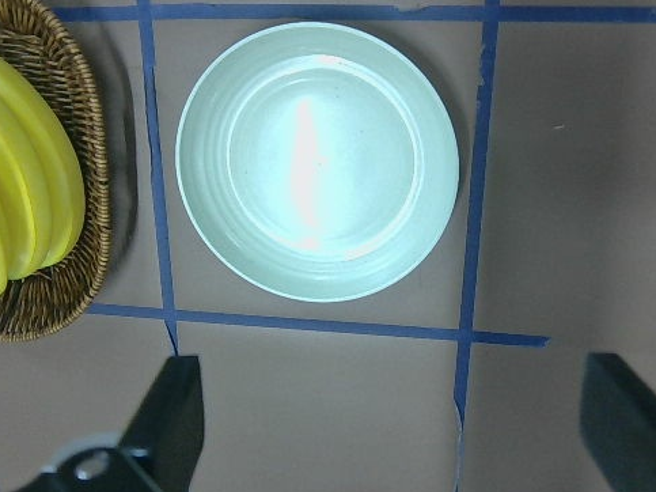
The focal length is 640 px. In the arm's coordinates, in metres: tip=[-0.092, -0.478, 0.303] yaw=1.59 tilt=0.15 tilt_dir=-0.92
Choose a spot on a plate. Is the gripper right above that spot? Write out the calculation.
Plate: pixel (317, 150)
Where the gripper would land: (421, 149)
Offset right in the image: about -0.073 m
Offset up in the image: about -0.002 m
Image right, in the arm's axes = (cos(yaw), sin(yaw)) = (cos(1.59), sin(1.59)) = (-0.019, 1.000)
Image up, in the arm's axes = (-sin(yaw), cos(yaw)) = (-1.000, -0.019)
Move = offset right * image right + offset up * image up = -0.073 * (-0.019, 1.000) + (-0.002) * (-1.000, -0.019) = (0.003, -0.073) m
New position = tip + move = (-0.092, -0.478) + (0.003, -0.073) = (-0.089, -0.551) m
Length of the move = sqrt(0.003^2 + (-0.073)^2) = 0.073 m
Lined up (within 0.02 m)? 0.073 >= 0.02, so no
